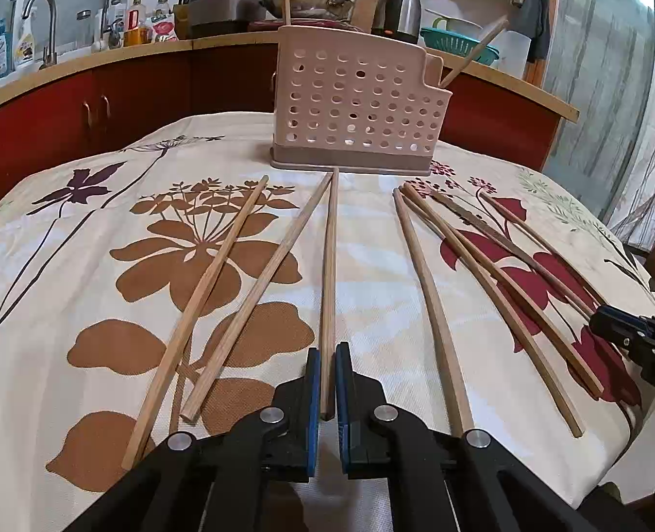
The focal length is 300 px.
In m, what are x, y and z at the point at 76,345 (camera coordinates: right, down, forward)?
(-0.131, 0.039, 0.110)

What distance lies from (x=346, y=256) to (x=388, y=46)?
20.2 cm

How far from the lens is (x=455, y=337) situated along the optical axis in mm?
148

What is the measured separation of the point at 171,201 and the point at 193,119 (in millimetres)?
404

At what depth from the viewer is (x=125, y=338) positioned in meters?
0.121

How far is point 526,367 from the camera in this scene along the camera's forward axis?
0.135 meters

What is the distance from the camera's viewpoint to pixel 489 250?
0.222 meters

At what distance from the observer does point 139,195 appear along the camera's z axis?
226 millimetres

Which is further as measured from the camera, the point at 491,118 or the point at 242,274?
the point at 491,118

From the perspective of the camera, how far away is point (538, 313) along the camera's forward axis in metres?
0.163

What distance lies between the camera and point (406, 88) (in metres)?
0.248

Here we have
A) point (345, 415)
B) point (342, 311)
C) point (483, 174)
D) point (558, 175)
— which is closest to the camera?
point (345, 415)

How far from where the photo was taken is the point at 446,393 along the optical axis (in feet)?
0.398

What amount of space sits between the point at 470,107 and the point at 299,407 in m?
0.770

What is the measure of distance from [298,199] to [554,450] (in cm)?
24.8

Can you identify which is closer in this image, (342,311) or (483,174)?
(342,311)

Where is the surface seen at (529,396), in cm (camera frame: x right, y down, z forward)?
(10.8, 6.8, 12.1)
